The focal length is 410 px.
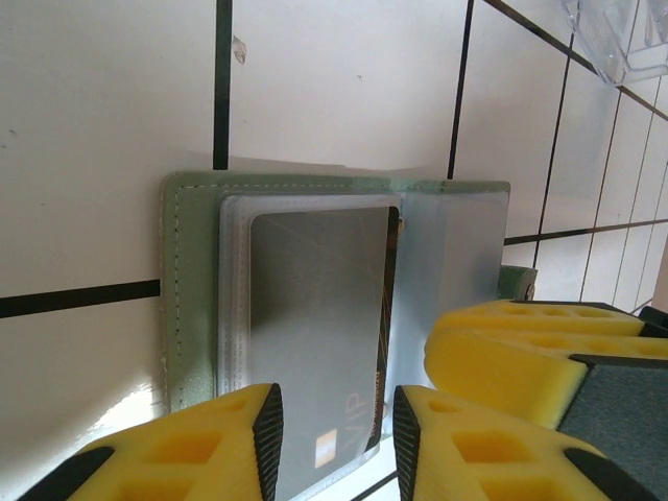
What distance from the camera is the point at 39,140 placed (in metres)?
0.075

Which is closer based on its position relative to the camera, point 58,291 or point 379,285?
point 58,291

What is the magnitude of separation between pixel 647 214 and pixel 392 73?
0.406 meters

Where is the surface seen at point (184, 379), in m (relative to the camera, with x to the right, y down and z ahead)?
(-0.035, 0.030, 0.097)

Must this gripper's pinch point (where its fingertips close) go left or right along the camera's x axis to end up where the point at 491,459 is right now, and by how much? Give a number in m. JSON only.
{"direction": "right", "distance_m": 0.026}

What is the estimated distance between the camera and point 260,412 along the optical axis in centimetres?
7.5

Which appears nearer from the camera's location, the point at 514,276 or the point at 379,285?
the point at 379,285

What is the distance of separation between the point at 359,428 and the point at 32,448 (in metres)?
0.093

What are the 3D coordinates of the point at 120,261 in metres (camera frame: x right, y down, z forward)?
(-0.046, 0.002, 0.089)

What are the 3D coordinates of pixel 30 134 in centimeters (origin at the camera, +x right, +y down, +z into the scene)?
(-5.5, -2.2, 7.4)

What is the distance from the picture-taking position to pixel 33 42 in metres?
0.072

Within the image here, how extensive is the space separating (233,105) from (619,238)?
37.5cm

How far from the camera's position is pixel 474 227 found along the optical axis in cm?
15.5

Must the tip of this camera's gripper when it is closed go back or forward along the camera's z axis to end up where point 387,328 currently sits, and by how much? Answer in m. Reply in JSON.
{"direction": "forward", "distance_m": 0.046}

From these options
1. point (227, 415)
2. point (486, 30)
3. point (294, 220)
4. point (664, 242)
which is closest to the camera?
point (227, 415)

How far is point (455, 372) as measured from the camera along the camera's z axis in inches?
4.42

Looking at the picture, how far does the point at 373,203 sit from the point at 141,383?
7.8cm

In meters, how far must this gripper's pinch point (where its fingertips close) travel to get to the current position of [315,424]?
0.037

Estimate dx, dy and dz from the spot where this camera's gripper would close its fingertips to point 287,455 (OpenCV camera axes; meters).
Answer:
(-0.014, 0.023, 0.022)

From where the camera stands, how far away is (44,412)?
0.277 feet

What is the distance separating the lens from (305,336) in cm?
11.6

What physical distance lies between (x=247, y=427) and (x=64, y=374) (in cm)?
4.5

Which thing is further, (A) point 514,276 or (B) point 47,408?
(A) point 514,276

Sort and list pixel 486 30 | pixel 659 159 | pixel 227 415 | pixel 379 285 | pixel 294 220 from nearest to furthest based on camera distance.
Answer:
pixel 227 415 < pixel 294 220 < pixel 379 285 < pixel 486 30 < pixel 659 159

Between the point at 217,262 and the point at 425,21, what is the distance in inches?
4.22

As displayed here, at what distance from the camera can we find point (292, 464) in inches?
4.80

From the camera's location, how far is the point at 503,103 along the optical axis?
18.2cm
